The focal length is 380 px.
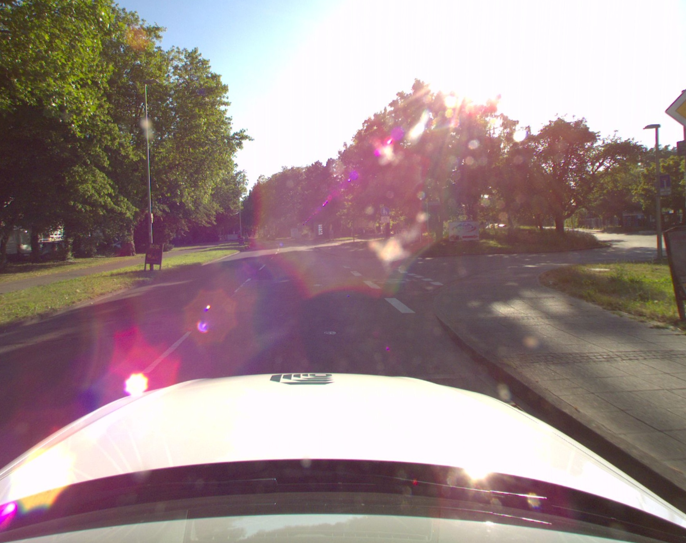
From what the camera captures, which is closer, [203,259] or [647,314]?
[647,314]

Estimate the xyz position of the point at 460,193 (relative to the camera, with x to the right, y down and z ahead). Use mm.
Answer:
(7667, -5215, 25995)

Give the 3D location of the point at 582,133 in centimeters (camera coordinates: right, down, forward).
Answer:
(1694, -986, 2859)

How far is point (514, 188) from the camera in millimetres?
30412

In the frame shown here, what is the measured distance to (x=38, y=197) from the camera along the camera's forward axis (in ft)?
58.0

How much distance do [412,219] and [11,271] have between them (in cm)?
2686

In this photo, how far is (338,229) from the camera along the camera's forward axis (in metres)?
64.9

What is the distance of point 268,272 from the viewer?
15.2m

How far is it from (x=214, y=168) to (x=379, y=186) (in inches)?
633

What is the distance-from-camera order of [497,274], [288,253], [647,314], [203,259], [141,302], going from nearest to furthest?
[647,314], [141,302], [497,274], [203,259], [288,253]

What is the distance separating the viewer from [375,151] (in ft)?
93.2

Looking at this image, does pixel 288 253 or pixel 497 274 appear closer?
pixel 497 274

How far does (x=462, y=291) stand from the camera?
9.52 meters

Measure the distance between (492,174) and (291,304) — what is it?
26919mm

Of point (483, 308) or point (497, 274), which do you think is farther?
point (497, 274)

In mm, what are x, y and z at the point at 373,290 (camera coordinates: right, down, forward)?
(698, 448, 9797)

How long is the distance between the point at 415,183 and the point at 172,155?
788 inches

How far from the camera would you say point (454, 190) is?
91.9 ft

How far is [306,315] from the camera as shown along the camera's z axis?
709 centimetres

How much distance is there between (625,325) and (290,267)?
13.2 meters

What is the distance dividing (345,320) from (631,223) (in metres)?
74.3

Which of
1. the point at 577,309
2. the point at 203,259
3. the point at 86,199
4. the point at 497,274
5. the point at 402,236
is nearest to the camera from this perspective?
the point at 577,309

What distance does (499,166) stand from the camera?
92.5ft
